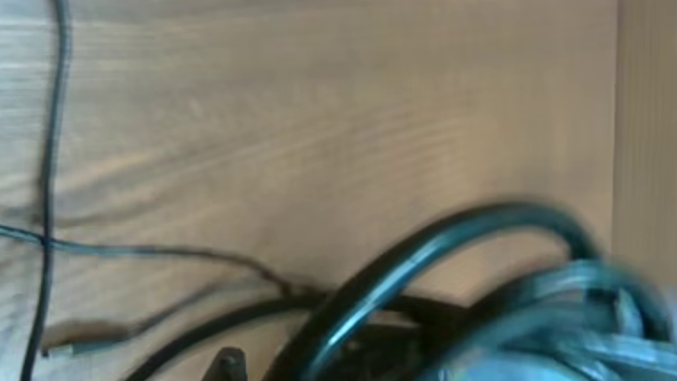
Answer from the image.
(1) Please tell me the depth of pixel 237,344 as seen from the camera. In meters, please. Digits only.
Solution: 0.388
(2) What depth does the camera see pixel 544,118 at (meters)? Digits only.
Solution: 0.652
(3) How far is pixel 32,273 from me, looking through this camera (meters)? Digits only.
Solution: 0.288
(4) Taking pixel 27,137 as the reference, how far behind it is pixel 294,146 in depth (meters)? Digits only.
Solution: 0.127
